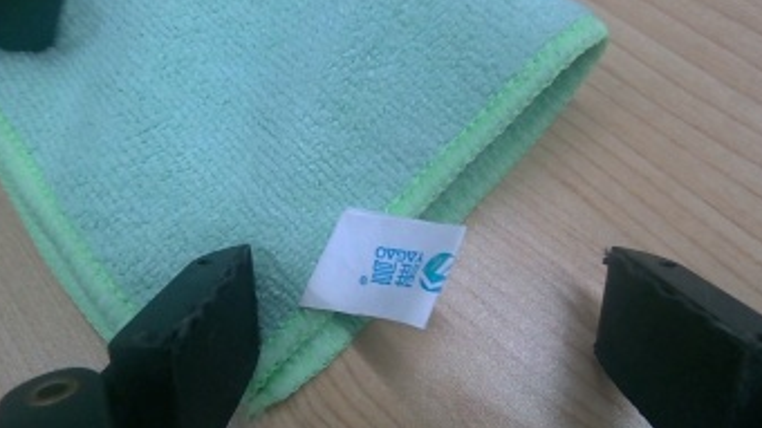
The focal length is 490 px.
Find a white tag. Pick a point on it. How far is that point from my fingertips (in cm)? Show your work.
Where the fingertips would meet: pixel (425, 276), depth ≈ 11.2 cm
White tag: pixel (382, 270), depth ≈ 9.9 cm
Ahead = object depth − fingertip depth = 9.9 − 11.2 = -1.3 cm
Right of the fingertips ≈ -1.0 cm
Down from the fingertips ≈ -0.2 cm
Straight-line distance = √(ahead² + right² + down²) = √((-1.3)² + (-1.0)² + (-0.2)²) = 1.7 cm
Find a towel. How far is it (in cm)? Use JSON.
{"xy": [231, 108], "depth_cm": 10.3}
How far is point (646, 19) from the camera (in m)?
0.139
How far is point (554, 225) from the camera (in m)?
0.116
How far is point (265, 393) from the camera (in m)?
0.102
